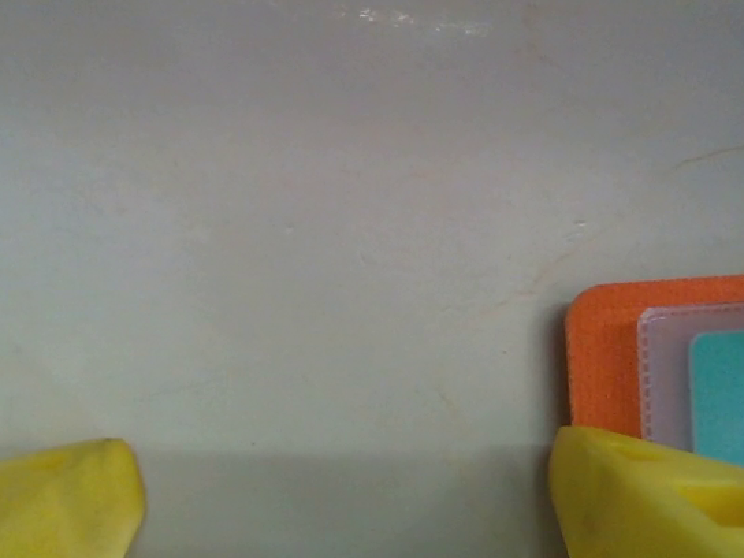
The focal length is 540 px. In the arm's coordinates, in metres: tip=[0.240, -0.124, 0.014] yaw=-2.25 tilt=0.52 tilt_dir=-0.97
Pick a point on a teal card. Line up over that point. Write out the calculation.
Teal card: at (725, 359)
Spot straight below the gripper: (333, 452)
Offset right in the picture: about 0.071 m
Offset up in the picture: about 0.015 m
Picture right, in the arm's axes = (cos(yaw), sin(yaw)) = (cos(-2.25), sin(-2.25)) = (-0.628, -0.778)
Picture up, in the arm's axes = (-sin(yaw), cos(yaw)) = (0.778, -0.628)
Move = offset right * picture right + offset up * picture up = 0.071 * (-0.628, -0.778) + 0.015 * (0.778, -0.628) = (-0.033, -0.065) m
New position = tip + move = (0.240, -0.124) + (-0.033, -0.065) = (0.207, -0.189) m
Distance to move = sqrt((-0.033)^2 + (-0.065)^2) = 0.073 m
Lined up to begin with (within 0.02 m)? 0.073 >= 0.02, so no
